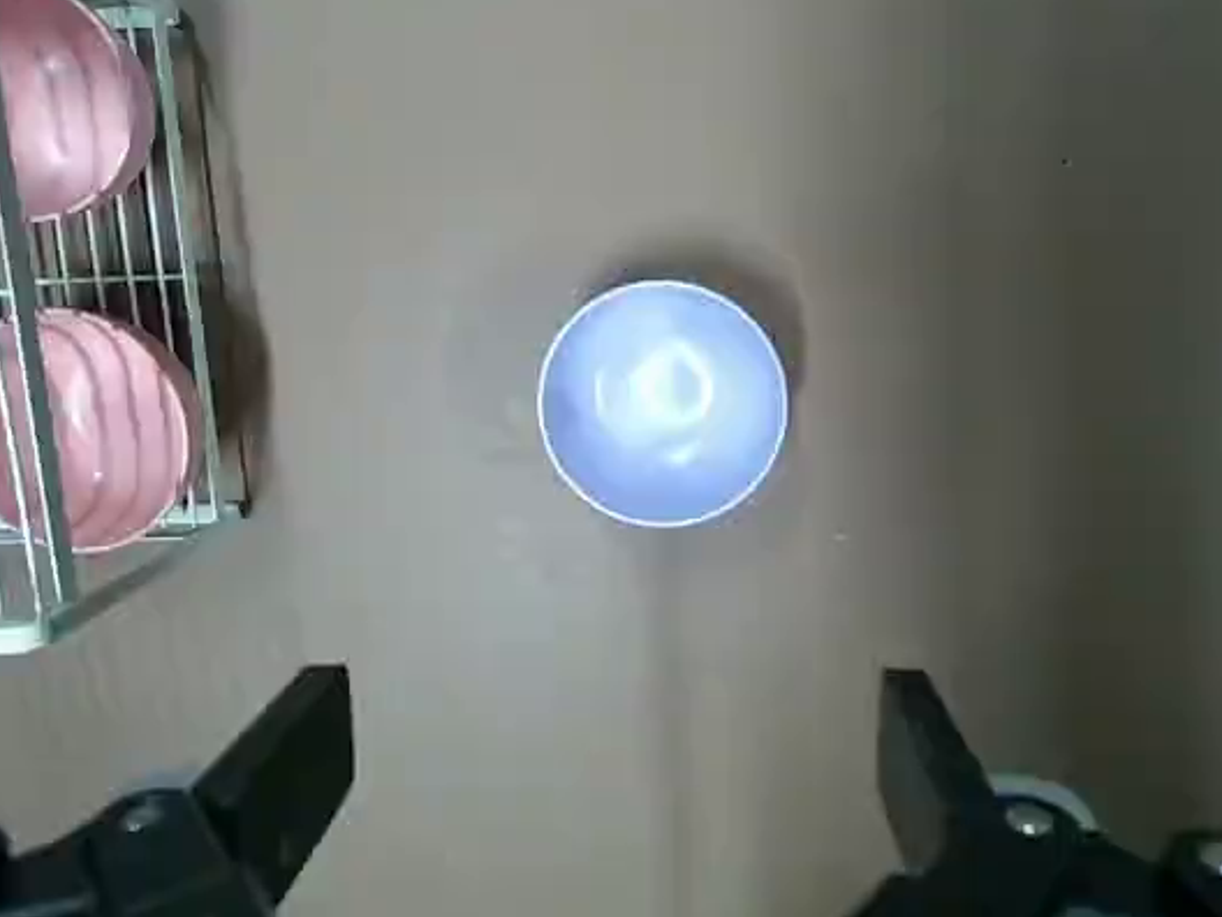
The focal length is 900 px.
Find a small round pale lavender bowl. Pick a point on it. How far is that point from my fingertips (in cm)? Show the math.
Where the fingertips would meet: at (620, 684), depth ≈ 15.6 cm
Small round pale lavender bowl: at (665, 404), depth ≈ 51.4 cm
Forward = object depth - fingertip depth = 51.4 - 15.6 = 35.8 cm
Right of the fingertips ≈ 0.7 cm
Down from the fingertips ≈ -4.4 cm
Total distance = √(forward² + right² + down²) = √(35.8² + 0.7² + (-4.4)²) = 36.1 cm
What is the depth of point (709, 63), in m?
0.498
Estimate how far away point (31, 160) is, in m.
0.455
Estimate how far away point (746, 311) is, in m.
0.520
